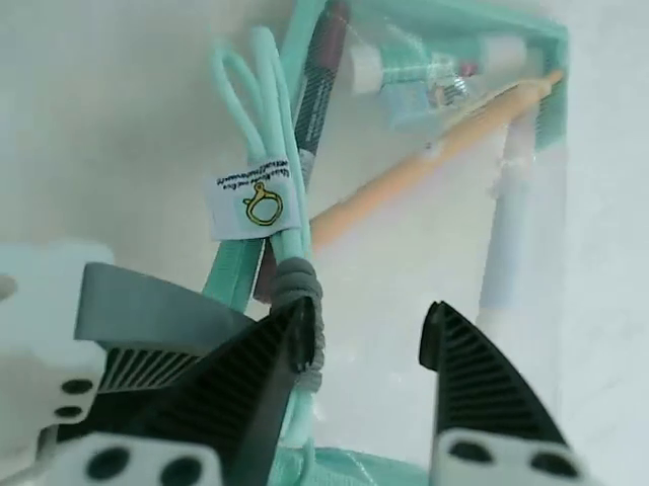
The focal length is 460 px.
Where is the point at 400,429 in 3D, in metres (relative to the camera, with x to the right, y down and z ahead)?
(0.040, 0.116, 0.284)

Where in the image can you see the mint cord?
(269,132)

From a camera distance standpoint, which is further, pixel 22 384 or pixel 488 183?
pixel 488 183

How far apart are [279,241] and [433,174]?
0.395ft

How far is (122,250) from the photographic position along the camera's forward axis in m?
0.235

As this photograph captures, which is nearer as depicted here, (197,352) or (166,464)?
(166,464)

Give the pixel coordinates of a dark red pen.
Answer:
[318,82]

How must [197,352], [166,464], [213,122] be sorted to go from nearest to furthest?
[166,464], [197,352], [213,122]

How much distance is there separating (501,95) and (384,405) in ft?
0.614

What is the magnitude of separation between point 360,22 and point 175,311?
170 millimetres

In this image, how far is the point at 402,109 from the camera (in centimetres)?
23.0

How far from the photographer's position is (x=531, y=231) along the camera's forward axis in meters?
0.253

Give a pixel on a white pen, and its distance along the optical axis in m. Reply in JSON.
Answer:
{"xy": [506, 223], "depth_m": 0.249}

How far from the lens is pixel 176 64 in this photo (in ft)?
0.705

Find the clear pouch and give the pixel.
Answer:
(446, 254)

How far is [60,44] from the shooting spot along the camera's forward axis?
20.8 centimetres

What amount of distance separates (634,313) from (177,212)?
0.877 feet

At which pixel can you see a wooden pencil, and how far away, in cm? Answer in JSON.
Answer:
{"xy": [425, 163], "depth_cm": 23.7}

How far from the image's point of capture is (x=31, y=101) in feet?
0.699

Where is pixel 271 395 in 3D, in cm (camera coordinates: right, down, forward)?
(-1.4, 3.3, 10.0)

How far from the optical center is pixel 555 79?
0.758 feet

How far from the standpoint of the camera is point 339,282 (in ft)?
0.824
